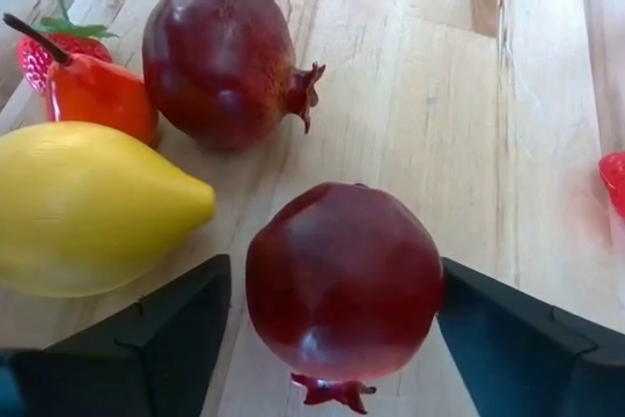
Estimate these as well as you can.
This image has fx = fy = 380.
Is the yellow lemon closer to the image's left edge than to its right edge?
yes

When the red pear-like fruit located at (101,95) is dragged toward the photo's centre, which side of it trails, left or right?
left

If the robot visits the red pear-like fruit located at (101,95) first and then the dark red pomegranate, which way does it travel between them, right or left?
right

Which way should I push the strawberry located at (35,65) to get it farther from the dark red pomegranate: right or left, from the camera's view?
left

